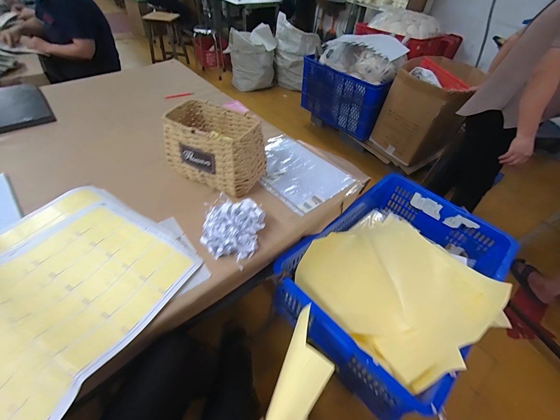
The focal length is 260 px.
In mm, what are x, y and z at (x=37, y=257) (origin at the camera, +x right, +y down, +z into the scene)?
(-466, 92, 499)

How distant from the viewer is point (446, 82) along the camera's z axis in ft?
5.19

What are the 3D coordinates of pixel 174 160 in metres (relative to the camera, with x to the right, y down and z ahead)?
(-0.281, -0.131, 0.687)

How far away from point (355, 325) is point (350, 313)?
36 mm

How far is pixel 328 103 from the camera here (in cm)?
200.4

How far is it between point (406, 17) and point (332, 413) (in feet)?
7.61

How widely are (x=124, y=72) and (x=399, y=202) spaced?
131.9cm

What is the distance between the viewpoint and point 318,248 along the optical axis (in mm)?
806

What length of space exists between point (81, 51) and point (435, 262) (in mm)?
1702

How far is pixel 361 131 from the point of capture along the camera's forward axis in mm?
1861

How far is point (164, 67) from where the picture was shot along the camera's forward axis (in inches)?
49.40

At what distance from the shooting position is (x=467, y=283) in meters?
0.62

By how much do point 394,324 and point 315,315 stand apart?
224 mm

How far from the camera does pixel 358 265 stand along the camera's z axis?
77.4 cm

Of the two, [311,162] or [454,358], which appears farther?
[311,162]

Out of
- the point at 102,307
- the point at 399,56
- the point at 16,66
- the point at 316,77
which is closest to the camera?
the point at 102,307

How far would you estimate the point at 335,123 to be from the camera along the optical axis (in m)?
2.00

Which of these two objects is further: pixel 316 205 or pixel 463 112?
pixel 463 112

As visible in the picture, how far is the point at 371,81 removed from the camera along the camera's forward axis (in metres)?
1.69

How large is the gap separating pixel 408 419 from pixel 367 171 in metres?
1.49

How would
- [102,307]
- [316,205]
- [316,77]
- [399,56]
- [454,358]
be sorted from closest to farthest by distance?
[102,307] < [454,358] < [316,205] < [399,56] < [316,77]

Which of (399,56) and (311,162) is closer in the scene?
(311,162)

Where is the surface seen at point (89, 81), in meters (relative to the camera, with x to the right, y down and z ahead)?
(-0.805, -0.541, 1.093)
